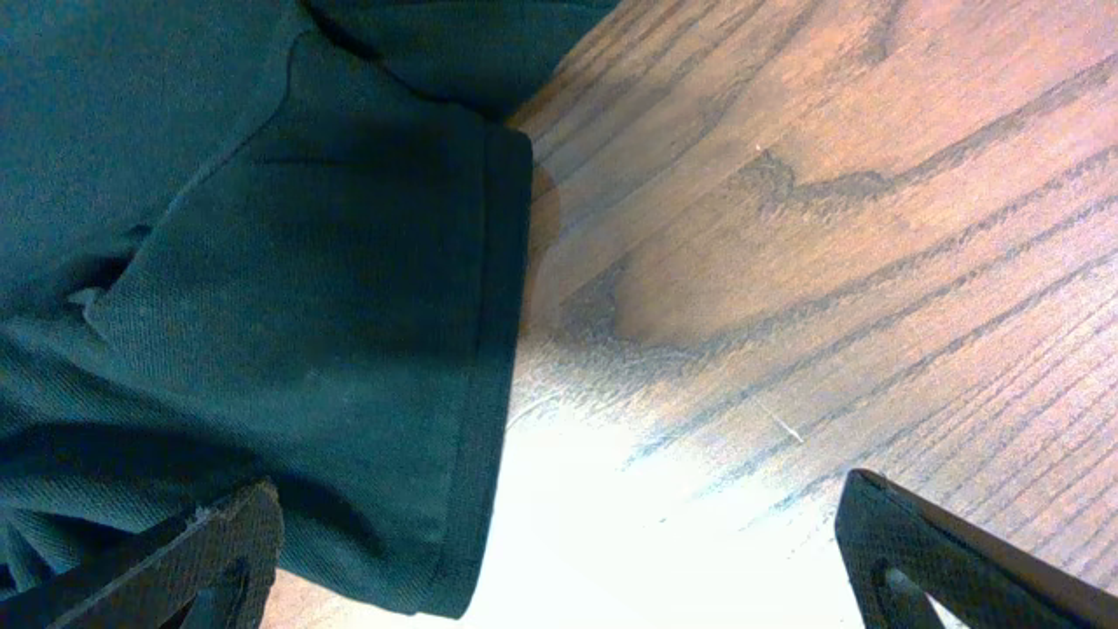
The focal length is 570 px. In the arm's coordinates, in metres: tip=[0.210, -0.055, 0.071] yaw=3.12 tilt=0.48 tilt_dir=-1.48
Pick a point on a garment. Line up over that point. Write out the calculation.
Garment: pixel (257, 325)
Spot straight below the gripper: (569, 435)
Gap right in the image ≈ -0.090 m
Gap up in the image ≈ 0.033 m
Image right, in the arm's axes = (cos(yaw), sin(yaw)) = (cos(3.12), sin(3.12)) = (-1.000, 0.022)
Image up, in the arm's axes = (-sin(yaw), cos(yaw)) = (-0.022, -1.000)
Move = gap right × image right + gap up × image up = -0.090 × (-1.000, 0.022) + 0.033 × (-0.022, -1.000) = (0.089, -0.035) m
New position = tip + move = (0.210, -0.055) + (0.089, -0.035) = (0.299, -0.090) m
Length of the move = √(0.089² + (-0.035)²) = 0.096 m
Lined up already (within 0.02 m)? 0.096 ≥ 0.02, so no
